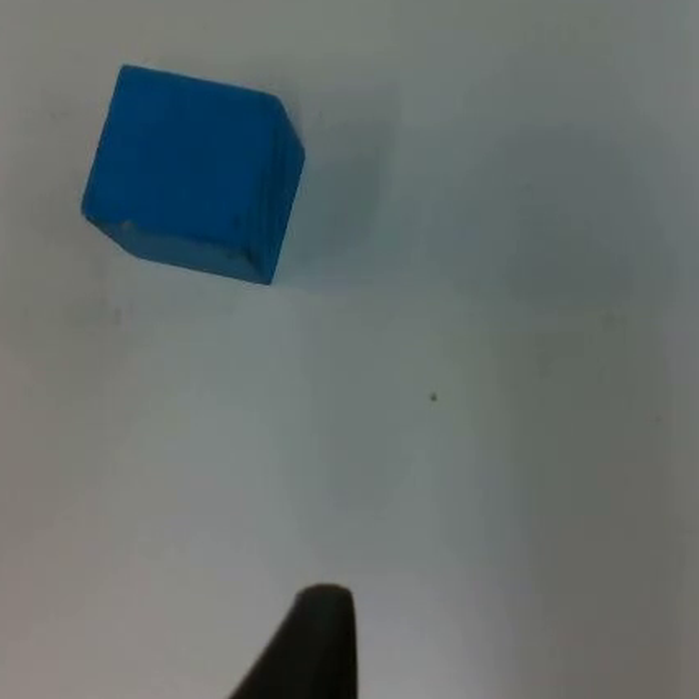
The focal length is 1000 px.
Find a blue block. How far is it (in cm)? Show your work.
Pixel: (197, 161)
Edges: (99, 149), (293, 198)
Span in pixels = √((293 − 99)² + (198 − 149)²) = 200 px
Actual span ≈ 6.6 cm
Distance from the camera = focal length × actual span / span in pixels = 1000 × 6.6 / 200 = 33.0 cm
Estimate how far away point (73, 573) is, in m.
0.336
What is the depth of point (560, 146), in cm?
34.5
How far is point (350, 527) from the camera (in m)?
0.331
